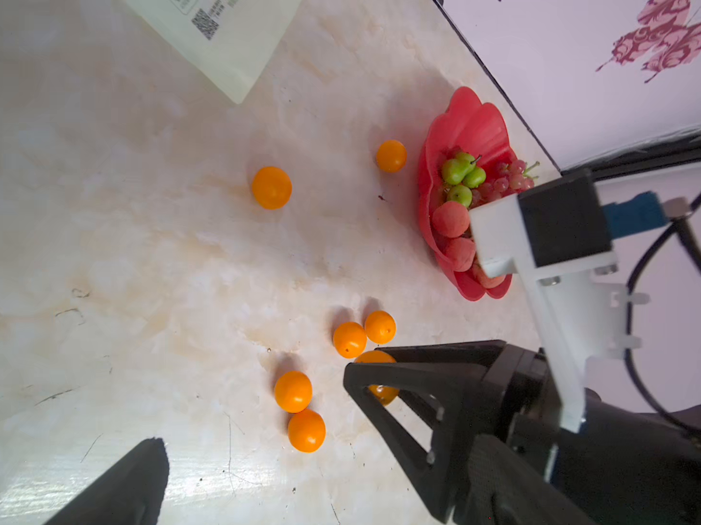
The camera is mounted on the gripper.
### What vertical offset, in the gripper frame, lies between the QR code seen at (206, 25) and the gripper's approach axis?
13.7 centimeters up

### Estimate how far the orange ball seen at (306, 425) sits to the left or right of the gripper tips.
0.5 centimeters to the left

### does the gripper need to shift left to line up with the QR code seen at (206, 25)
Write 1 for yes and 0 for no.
1

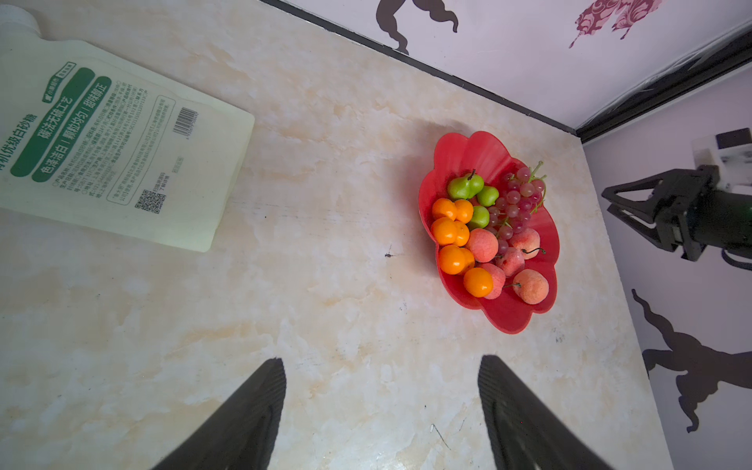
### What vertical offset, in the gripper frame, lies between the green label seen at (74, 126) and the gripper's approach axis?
6.1 centimeters up

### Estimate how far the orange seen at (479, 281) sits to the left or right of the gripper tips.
12.0 centimeters to the right

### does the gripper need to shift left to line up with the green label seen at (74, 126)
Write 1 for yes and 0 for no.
1

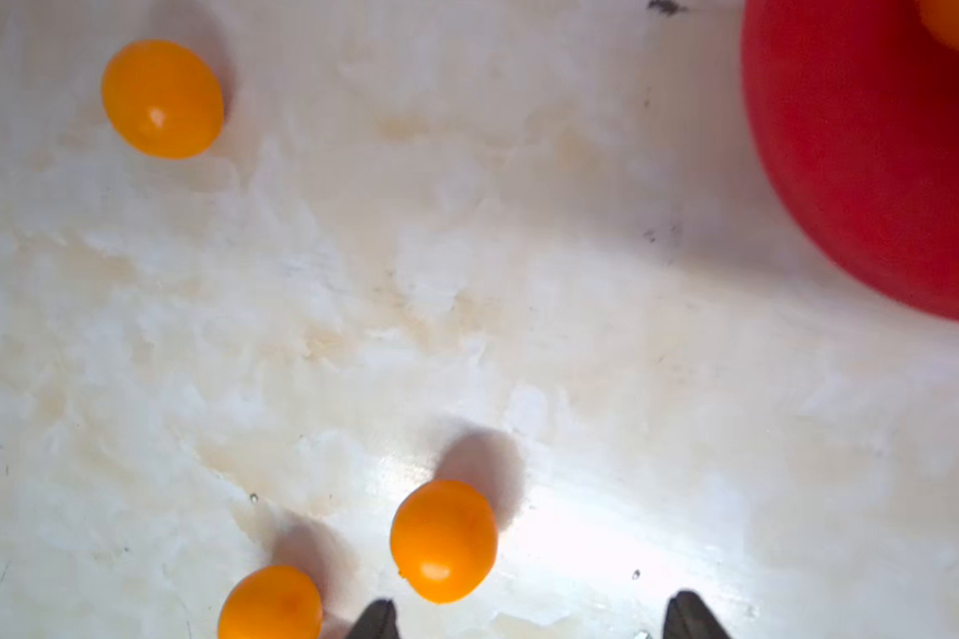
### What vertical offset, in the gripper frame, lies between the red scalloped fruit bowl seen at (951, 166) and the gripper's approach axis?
5.6 centimeters up

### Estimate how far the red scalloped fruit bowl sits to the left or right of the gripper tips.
9.5 centimeters to the right

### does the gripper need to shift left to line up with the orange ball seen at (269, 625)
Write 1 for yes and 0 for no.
1

